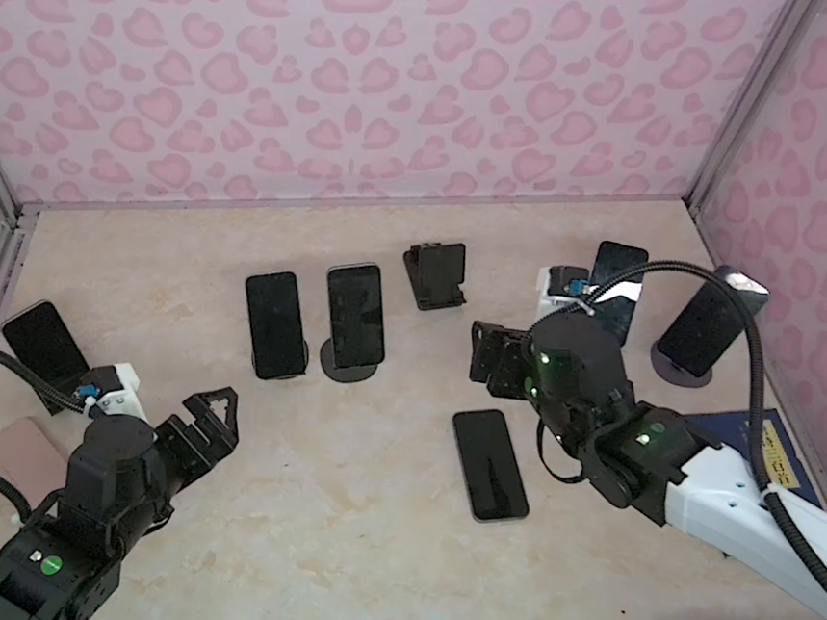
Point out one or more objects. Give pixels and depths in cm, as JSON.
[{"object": "black phone", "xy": [276, 326], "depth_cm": 96.8}, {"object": "black phone on folding stand", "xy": [483, 454], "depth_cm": 93.6}]
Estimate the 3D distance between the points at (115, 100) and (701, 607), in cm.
102.4
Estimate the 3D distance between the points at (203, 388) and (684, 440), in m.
0.63
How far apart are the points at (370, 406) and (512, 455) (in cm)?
19.6
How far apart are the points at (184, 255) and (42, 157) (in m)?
0.29
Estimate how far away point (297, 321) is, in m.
0.97
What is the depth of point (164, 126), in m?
1.14
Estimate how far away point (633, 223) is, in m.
1.22
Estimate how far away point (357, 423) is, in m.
0.97
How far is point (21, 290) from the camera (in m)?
1.12
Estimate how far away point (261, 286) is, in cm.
95.4
